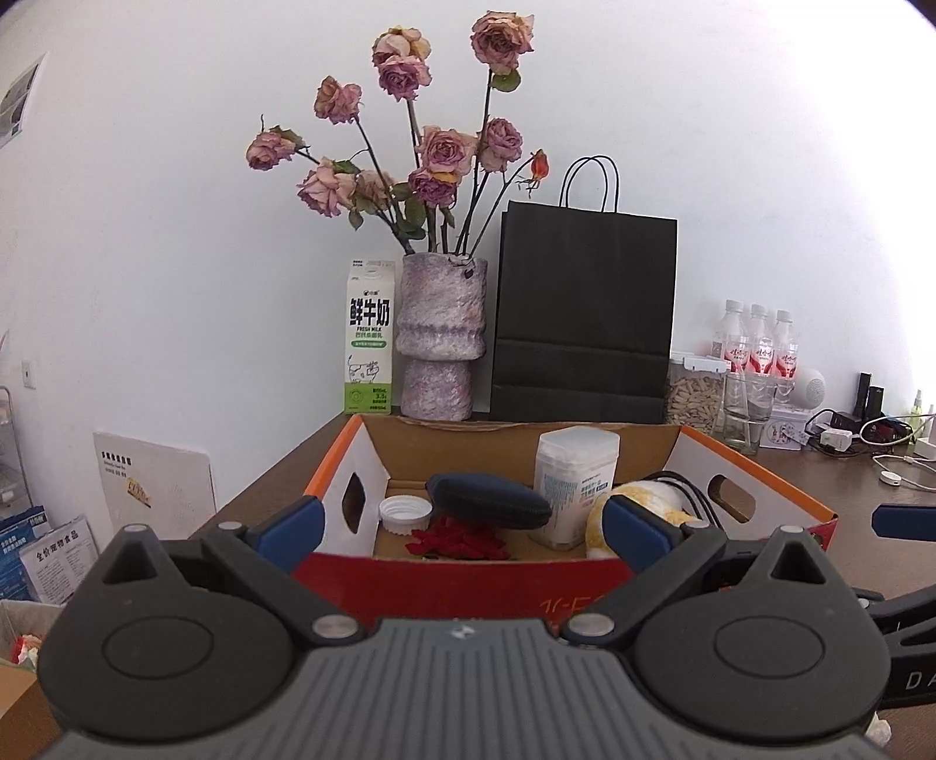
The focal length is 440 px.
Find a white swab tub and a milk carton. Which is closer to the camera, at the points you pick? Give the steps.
White swab tub: pixel (577, 486), depth ≈ 30.0 cm
Milk carton: pixel (370, 339), depth ≈ 64.0 cm
Comparison: 30.0 < 64.0
Closer: white swab tub
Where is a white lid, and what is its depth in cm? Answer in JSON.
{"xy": [405, 515], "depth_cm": 32.7}
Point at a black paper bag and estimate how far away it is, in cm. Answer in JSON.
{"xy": [585, 316], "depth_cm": 59.8}
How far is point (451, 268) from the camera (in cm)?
58.5
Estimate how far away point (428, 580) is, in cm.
17.6
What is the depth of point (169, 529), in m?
0.865
